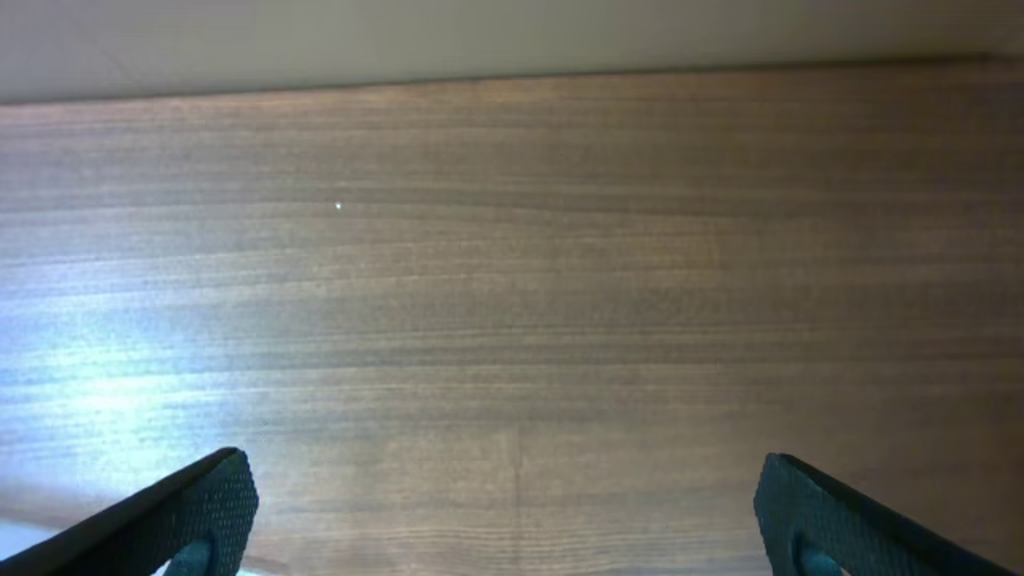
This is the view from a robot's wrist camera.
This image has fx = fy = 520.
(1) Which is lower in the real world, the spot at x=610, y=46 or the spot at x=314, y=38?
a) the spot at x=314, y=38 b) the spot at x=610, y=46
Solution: b
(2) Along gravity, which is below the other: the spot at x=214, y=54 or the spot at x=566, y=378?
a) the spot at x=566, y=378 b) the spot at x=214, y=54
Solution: a
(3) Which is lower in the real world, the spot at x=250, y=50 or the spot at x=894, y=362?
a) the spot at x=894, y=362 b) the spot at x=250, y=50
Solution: a
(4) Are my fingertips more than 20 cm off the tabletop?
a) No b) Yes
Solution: b
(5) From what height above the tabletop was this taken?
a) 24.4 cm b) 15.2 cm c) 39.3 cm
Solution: c
